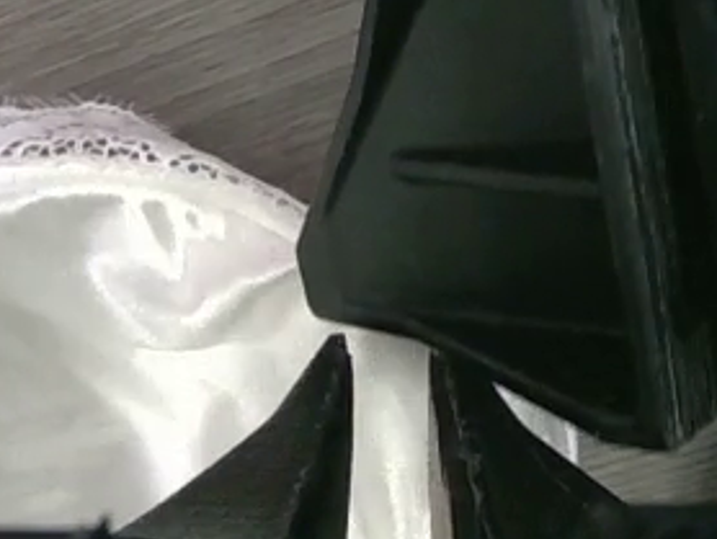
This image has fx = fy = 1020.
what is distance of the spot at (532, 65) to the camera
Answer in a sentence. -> In this image, the depth of the spot at (532, 65) is roughly 10.2 centimetres.
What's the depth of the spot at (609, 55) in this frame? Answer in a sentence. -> The picture puts the spot at (609, 55) at a depth of 7.7 centimetres.
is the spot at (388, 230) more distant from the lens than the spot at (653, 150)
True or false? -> true
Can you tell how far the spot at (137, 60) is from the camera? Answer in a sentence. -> From the viewpoint of this photo, the spot at (137, 60) is 23.8 centimetres away.
